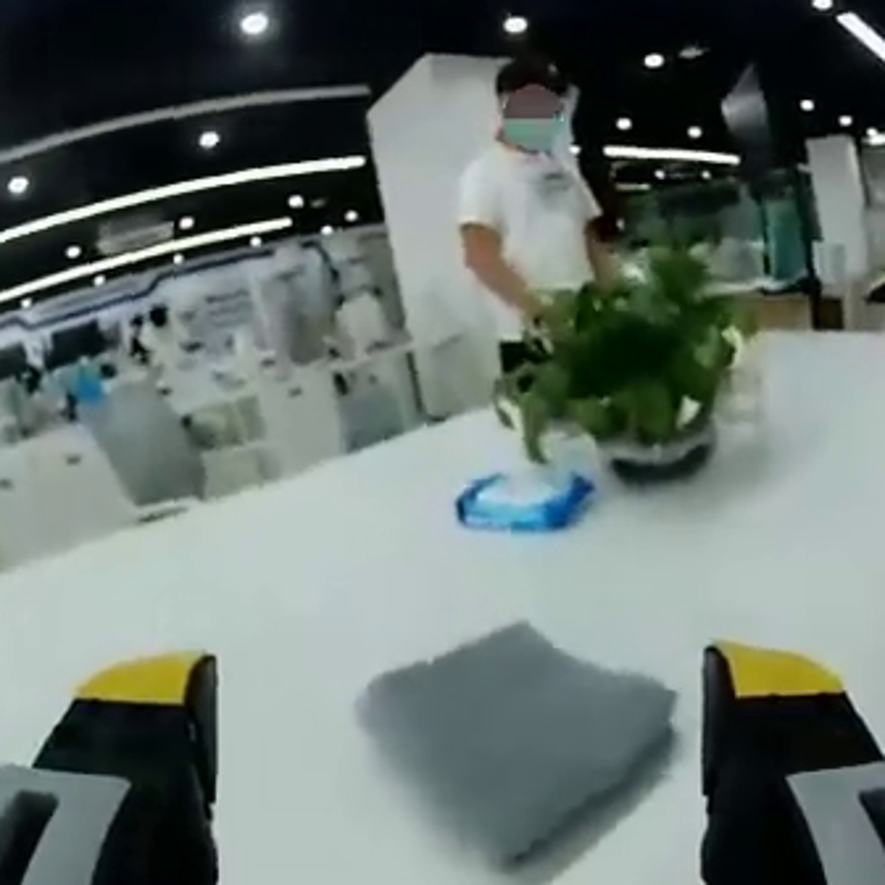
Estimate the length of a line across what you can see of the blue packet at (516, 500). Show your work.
Physical size ~ 18.0 cm
Edge pixels: (456, 500), (588, 500)
Apparent size = 588 - 456 = 132 px
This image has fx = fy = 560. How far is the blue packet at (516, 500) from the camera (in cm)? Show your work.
Depth = focal length * physical size / apparent size = 560 * 18.0 / 132 = 76.4 cm
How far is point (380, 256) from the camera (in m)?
5.410
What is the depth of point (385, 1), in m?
2.839
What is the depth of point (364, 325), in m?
3.537
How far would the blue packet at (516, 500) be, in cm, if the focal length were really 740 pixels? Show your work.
Depth = focal length * physical size / apparent size = 740 * 18.0 / 132 = 100.9 cm
